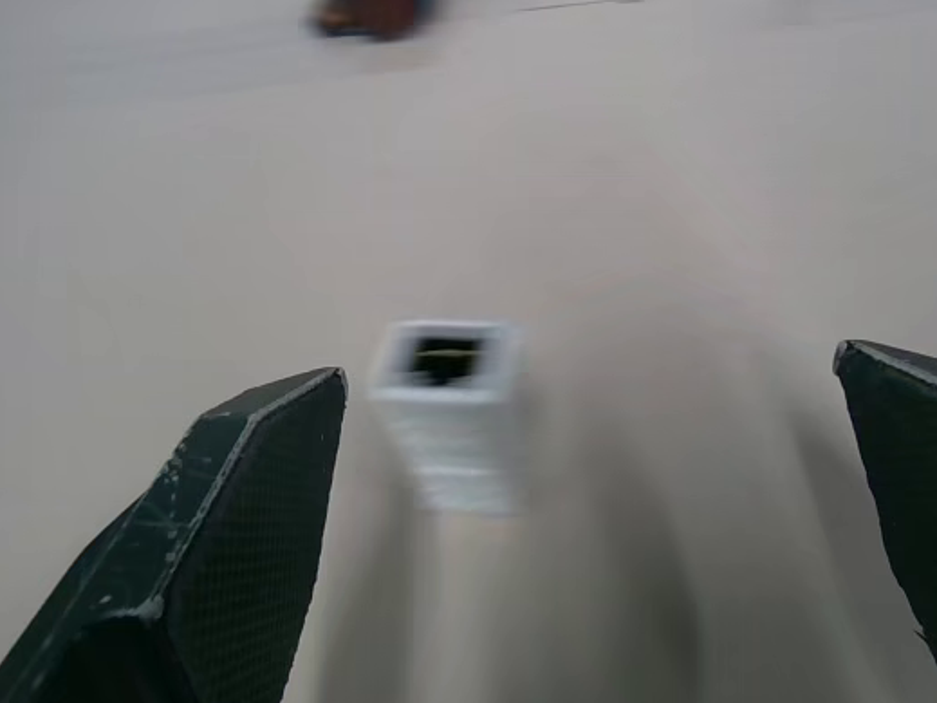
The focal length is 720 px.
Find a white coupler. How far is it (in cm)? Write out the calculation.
Pixel: (448, 407)
Edge pixels: (381, 418), (515, 418)
Apparent size = 515 - 381 = 134 px
Real size ≈ 2.0 cm
Depth = focal length × real size / apparent size = 720 × 2.0 / 134 = 10.7 cm
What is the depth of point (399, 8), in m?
0.251
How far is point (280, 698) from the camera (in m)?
0.076
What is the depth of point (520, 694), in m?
0.103
